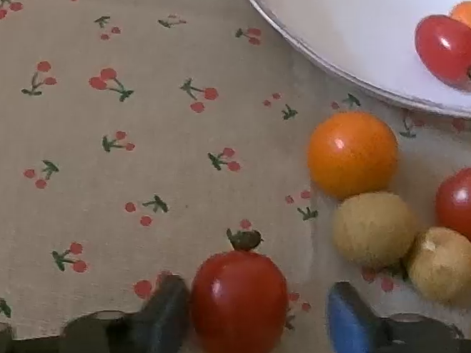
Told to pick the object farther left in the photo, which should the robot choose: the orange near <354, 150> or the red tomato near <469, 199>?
the orange
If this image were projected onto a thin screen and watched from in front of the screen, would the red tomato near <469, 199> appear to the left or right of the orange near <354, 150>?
right
